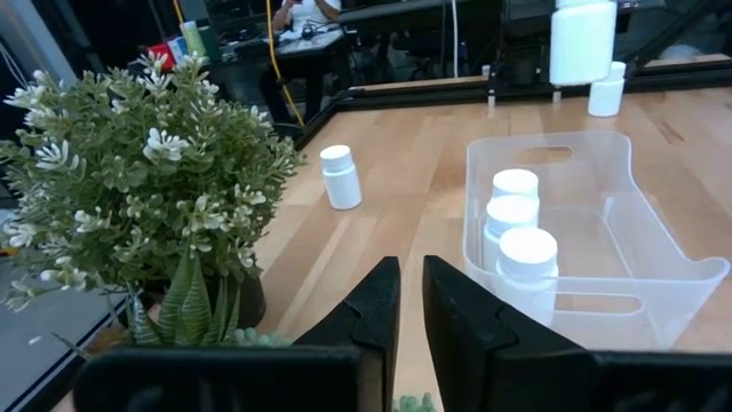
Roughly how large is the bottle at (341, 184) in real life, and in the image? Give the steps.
Actual size ≈ 8.0 cm
Edge pixels: (332, 145), (348, 209)
Apparent size = √((348 - 332)² + (209 - 145)²) = 66 px
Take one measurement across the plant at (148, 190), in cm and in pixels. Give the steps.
Actual size ≈ 12.6 cm
Edge pixels: (134, 77), (160, 279)
Apparent size = √((160 - 134)² + (279 - 77)²) = 204 px
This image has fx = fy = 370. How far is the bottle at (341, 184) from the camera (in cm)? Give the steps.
Depth = focal length · actual size / apparent size = 370 · 8.0 / 66 = 44.8 cm
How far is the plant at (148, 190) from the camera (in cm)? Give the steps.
Depth = focal length · actual size / apparent size = 370 · 12.6 / 204 = 22.9 cm
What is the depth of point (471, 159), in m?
0.35
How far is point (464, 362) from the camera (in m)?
0.07
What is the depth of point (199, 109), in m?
0.23
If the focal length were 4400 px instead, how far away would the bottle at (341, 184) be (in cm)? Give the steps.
Depth = focal length · actual size / apparent size = 4400 · 8.0 / 66 = 533.3 cm
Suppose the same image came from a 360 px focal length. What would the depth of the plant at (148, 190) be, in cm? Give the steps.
Depth = focal length · actual size / apparent size = 360 · 12.6 / 204 = 22.2 cm
